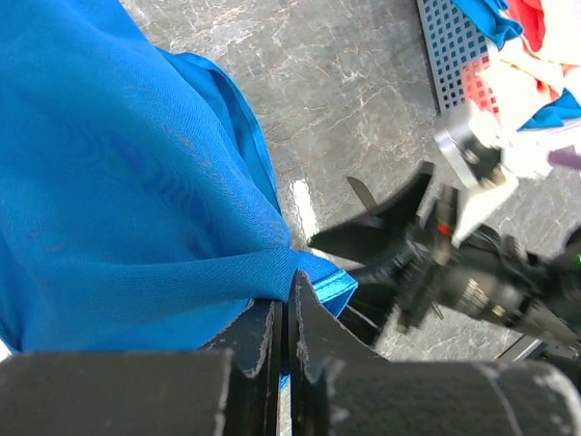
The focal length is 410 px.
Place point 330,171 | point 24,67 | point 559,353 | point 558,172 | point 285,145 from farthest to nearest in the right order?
point 558,172, point 559,353, point 330,171, point 285,145, point 24,67

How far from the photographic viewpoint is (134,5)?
324 millimetres

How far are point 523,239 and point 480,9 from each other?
1.159 feet

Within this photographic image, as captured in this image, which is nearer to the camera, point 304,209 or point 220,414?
point 220,414

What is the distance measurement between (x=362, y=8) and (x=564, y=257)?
0.35 m

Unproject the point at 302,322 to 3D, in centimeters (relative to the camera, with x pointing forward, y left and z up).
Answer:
(9.2, -0.3, -2.4)

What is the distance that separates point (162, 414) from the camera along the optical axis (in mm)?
30

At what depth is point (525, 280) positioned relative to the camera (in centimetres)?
25.4

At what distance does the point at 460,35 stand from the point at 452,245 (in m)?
0.31

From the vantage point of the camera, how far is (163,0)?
1.104 feet

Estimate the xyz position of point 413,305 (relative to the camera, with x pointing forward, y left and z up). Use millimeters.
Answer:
(266, -81, -58)

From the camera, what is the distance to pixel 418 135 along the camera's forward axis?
0.49 metres

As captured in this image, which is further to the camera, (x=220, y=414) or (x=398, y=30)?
(x=398, y=30)

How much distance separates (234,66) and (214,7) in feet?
0.17

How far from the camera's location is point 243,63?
37.2cm

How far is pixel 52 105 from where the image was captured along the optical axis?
0.19 m

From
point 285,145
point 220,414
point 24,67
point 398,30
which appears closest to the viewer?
point 220,414

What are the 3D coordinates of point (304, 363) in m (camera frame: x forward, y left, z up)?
(0.068, -0.002, -0.025)

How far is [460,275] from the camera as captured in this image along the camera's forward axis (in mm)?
260

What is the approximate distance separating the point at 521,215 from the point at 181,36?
0.53 metres

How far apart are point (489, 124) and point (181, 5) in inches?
10.52

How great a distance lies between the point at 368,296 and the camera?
26.9cm

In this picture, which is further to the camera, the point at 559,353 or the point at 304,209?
the point at 559,353
